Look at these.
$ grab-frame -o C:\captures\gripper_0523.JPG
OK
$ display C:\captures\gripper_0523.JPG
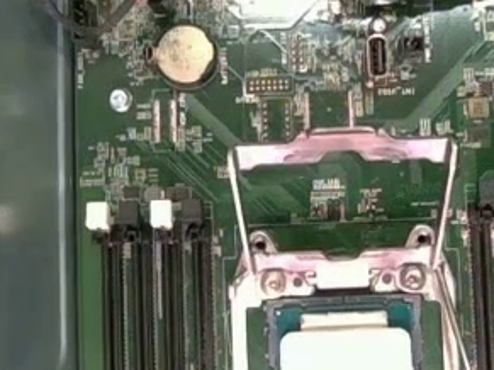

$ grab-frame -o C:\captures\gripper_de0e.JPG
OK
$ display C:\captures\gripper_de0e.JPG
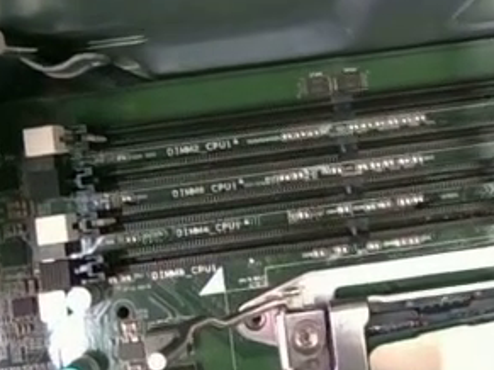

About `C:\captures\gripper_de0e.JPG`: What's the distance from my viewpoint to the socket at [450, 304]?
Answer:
0.164m
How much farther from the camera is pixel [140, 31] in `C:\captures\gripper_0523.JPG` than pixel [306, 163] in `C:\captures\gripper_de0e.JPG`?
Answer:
0.071m
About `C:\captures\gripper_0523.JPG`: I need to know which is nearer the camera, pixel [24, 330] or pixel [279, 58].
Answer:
pixel [24, 330]
